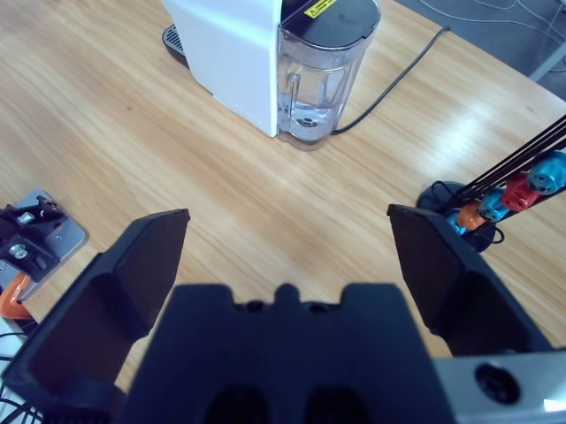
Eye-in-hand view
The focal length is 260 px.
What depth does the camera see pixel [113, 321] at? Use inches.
3.0 in.
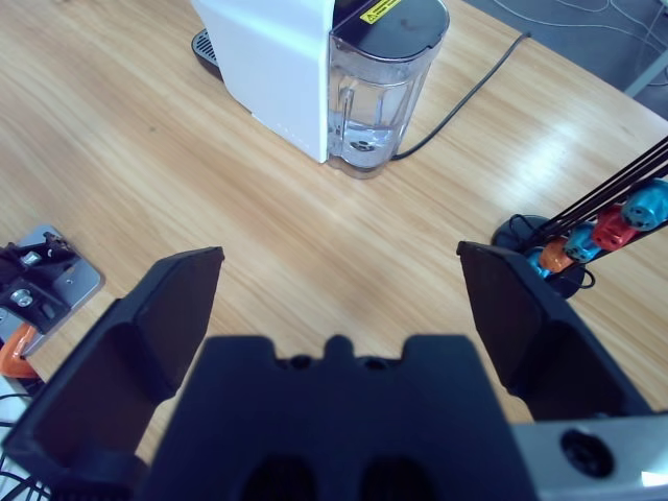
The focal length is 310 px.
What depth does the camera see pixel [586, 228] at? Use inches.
10.6 in.
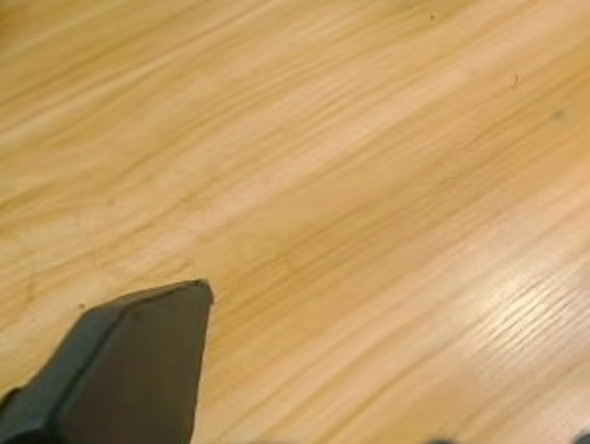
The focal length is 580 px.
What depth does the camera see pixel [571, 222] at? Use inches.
12.3 in.
